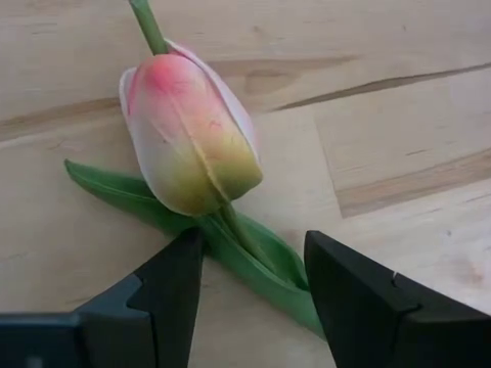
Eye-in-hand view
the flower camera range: 83 mm
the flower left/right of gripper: left
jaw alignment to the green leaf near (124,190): left by 42 mm; up by 19 mm
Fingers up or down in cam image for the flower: up
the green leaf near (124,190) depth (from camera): 104 mm
